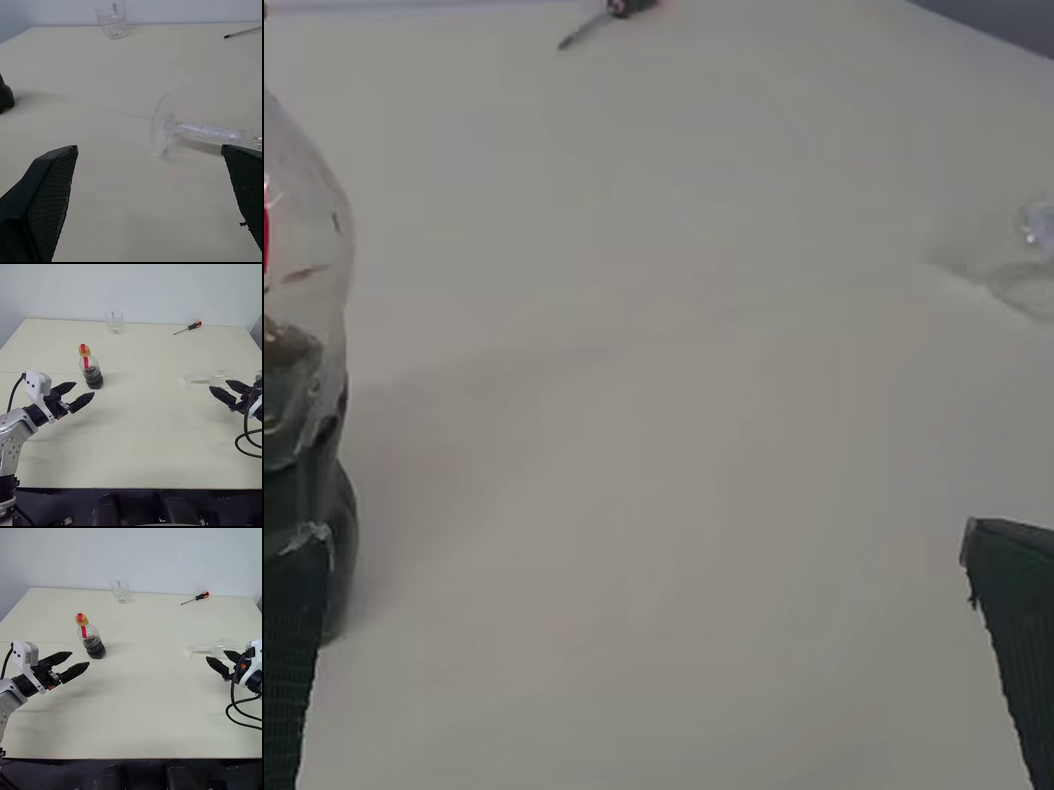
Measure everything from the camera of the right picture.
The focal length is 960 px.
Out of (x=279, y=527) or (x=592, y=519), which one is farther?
(x=592, y=519)

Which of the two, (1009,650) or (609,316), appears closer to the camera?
(1009,650)

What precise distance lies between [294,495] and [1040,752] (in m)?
0.146

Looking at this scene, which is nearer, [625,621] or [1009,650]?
[1009,650]

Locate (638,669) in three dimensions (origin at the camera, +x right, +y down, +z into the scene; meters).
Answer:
(-0.005, 0.068, 0.230)

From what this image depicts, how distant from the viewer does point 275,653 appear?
0.081 m

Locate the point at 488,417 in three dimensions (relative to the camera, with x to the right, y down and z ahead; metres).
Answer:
(-0.054, 0.008, 0.295)

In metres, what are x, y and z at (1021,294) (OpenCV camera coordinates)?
(0.156, -0.043, 0.429)

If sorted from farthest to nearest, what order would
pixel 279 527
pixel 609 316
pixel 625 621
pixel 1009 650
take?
pixel 609 316, pixel 625 621, pixel 279 527, pixel 1009 650

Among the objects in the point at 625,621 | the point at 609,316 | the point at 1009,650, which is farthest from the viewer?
the point at 609,316

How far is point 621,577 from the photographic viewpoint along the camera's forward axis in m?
0.252

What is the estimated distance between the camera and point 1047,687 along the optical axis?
0.087 meters

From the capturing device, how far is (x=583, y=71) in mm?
582

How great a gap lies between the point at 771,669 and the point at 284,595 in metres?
0.172

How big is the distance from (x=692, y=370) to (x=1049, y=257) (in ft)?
0.606

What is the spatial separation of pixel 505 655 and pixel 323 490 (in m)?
0.063

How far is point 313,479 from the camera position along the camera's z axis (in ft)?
0.619

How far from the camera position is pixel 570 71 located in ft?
1.897

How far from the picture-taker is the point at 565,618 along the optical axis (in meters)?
0.237

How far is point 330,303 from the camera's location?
17.3 cm

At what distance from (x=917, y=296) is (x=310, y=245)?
0.301m

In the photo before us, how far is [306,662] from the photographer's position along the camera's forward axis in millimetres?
90

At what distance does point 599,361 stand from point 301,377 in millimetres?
168
